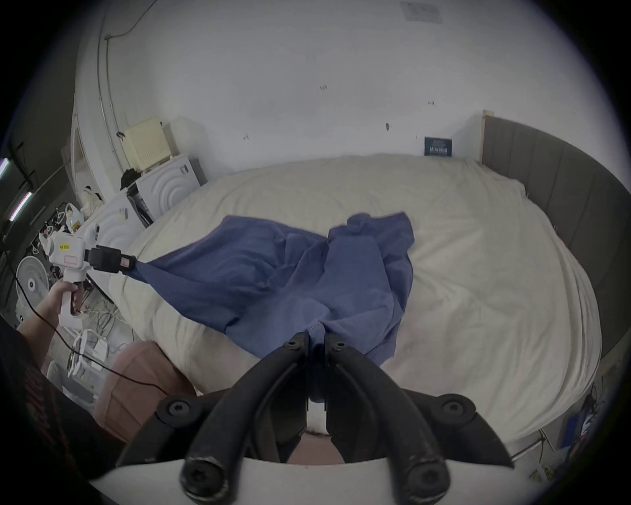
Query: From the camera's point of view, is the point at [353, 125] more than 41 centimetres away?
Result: Yes
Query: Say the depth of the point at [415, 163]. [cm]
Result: 75.5 centimetres
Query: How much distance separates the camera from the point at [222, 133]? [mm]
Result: 1138 millimetres
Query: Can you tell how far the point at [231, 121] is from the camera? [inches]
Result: 41.6 inches
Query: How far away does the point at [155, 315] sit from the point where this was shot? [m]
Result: 0.366 metres
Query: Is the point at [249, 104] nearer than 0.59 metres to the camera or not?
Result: No
